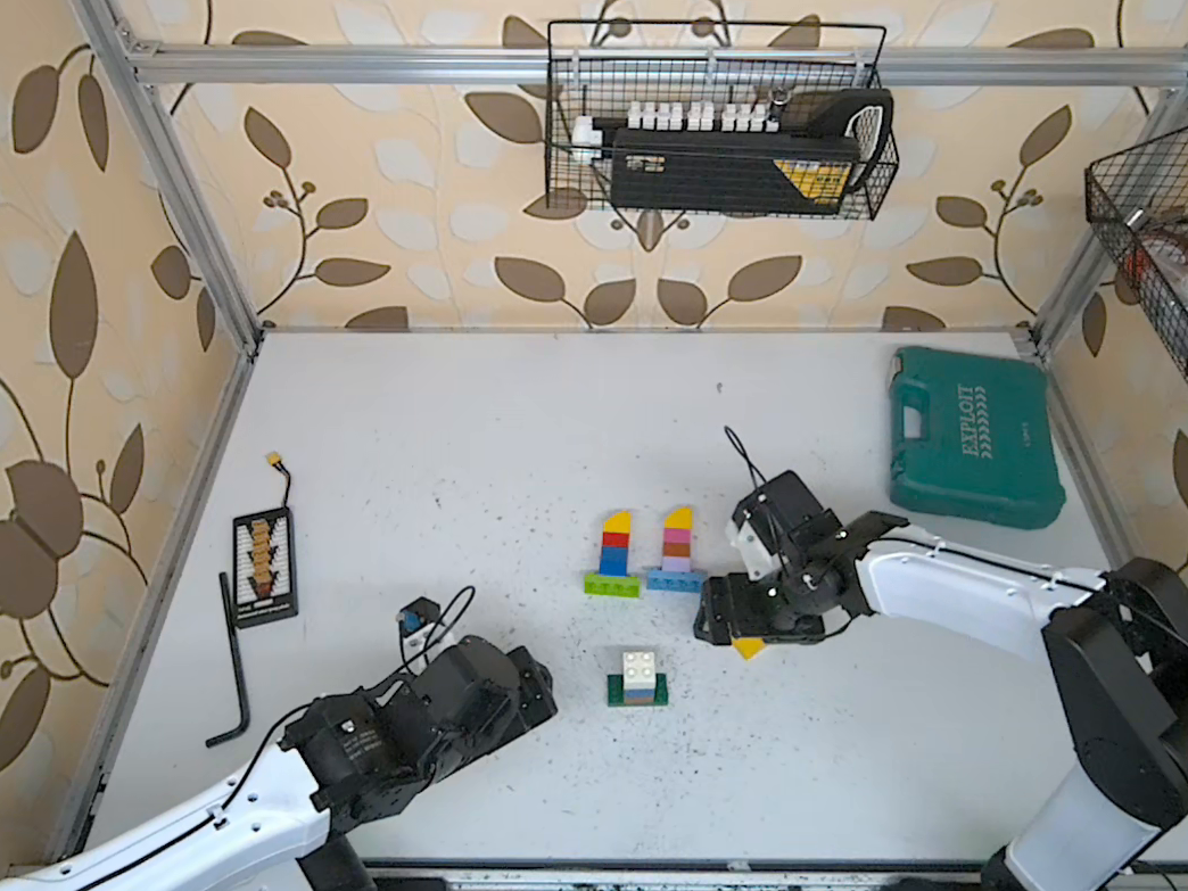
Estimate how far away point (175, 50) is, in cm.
92.7
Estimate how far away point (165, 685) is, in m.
0.913
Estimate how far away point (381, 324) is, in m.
1.228
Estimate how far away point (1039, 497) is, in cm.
99.7
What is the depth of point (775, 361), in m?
1.209
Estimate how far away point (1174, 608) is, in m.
0.493
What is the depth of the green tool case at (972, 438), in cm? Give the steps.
Physical size ≈ 21.3 cm
Edges: (887, 431), (1056, 444)
Size in the image = √((1056 - 887)² + (444 - 431)²) = 169 px
Focal length ≈ 840 px
Distance = focal length × physical size / size in the image = 840 × 21.3 / 169 = 105.9 cm
